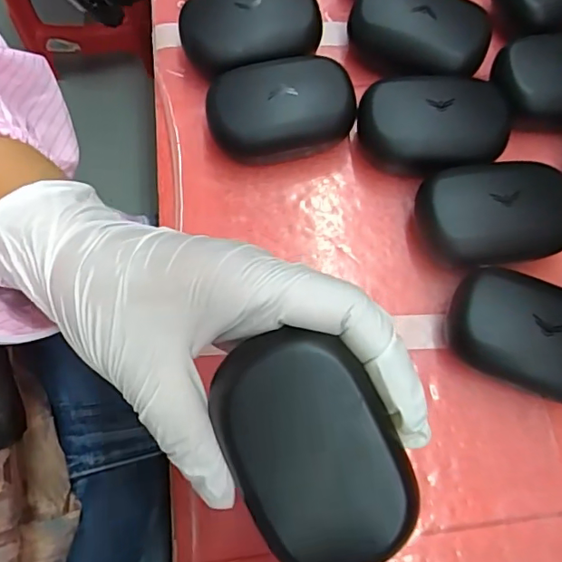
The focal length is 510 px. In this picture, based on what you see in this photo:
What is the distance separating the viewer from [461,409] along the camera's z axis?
0.271 m

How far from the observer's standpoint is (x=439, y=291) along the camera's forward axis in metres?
0.291

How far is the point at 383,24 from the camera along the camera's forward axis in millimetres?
308

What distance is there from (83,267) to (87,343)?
0.026m

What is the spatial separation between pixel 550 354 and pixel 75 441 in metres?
0.265

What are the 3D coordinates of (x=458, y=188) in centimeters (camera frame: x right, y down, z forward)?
(9.6, -5.0, 27.4)

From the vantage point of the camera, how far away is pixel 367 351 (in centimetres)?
16.8

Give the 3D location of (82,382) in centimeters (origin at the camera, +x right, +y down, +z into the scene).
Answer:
(-12.5, 6.3, 32.0)

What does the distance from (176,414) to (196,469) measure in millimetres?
19

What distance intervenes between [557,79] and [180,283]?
0.869ft

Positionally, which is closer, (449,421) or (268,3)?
(449,421)

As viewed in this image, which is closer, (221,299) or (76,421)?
(221,299)

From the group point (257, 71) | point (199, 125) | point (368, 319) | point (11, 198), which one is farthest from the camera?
point (199, 125)

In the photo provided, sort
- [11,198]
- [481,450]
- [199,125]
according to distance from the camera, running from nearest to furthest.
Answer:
1. [11,198]
2. [481,450]
3. [199,125]

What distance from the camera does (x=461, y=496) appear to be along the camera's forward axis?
25.7 cm

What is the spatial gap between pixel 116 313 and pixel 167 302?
0.018m

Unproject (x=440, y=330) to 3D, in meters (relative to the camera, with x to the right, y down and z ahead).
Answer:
(0.089, 0.028, 0.283)

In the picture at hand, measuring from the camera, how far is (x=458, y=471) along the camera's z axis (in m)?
0.261

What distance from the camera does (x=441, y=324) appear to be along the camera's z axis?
0.285m

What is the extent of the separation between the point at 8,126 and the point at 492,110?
0.253 meters

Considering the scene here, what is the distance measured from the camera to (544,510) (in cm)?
25.5

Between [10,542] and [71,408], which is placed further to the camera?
[71,408]

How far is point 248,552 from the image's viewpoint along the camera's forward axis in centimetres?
25.2
